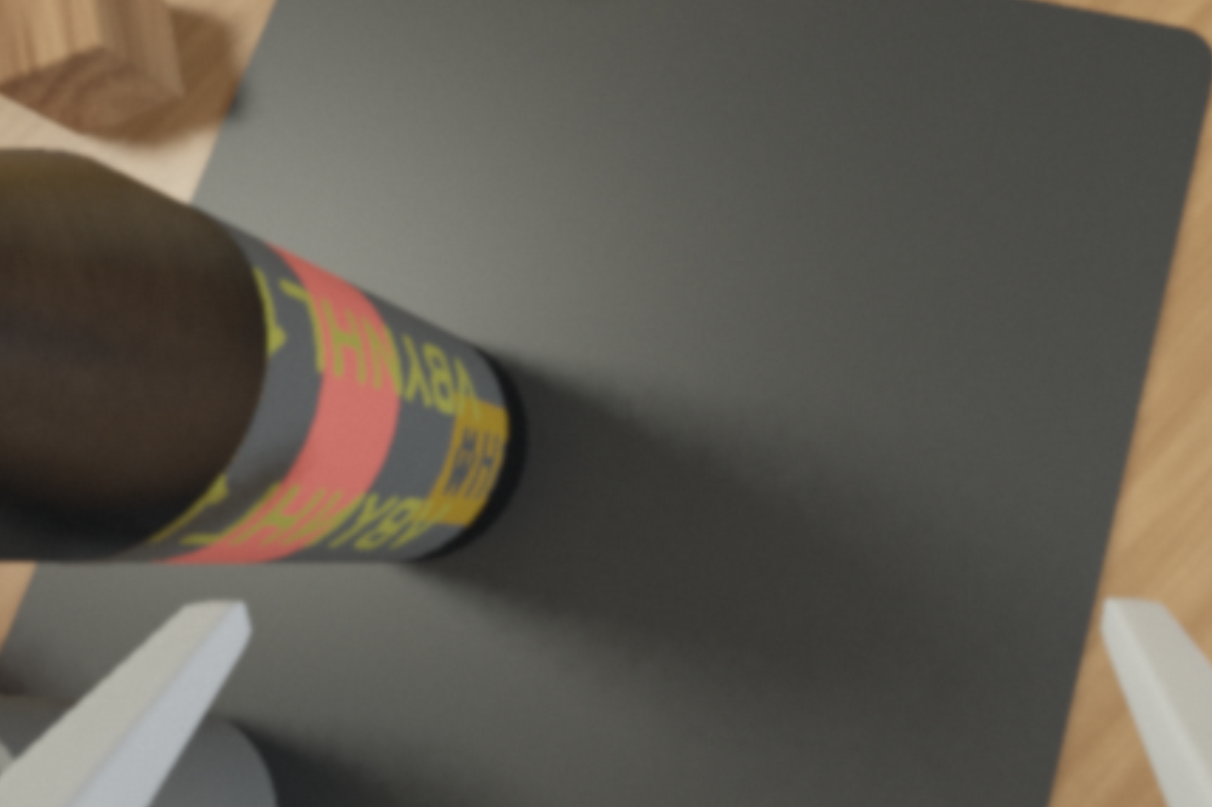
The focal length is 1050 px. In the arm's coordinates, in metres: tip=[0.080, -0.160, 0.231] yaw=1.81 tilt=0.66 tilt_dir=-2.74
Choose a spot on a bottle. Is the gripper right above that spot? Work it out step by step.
Bottle: at (145, 380)
Going straight down, the gripper lands at: (812, 585)
Gap right in the picture ≈ -0.069 m
Gap up in the picture ≈ 0.026 m
Picture right, in the arm's axes = (cos(yaw), sin(yaw)) = (cos(1.81), sin(1.81)) = (-0.237, 0.972)
Picture up, in the arm's axes = (-sin(yaw), cos(yaw)) = (-0.972, -0.237)
Move = gap right * picture right + gap up * picture up = -0.069 * (-0.237, 0.972) + 0.026 * (-0.972, -0.237) = (-0.009, -0.073) m
New position = tip + move = (0.080, -0.160) + (-0.009, -0.073) = (0.071, -0.233) m
Distance to move = sqrt((-0.009)^2 + (-0.073)^2) = 0.074 m
Lined up (within 0.02 m)? 0.074 >= 0.02, so no
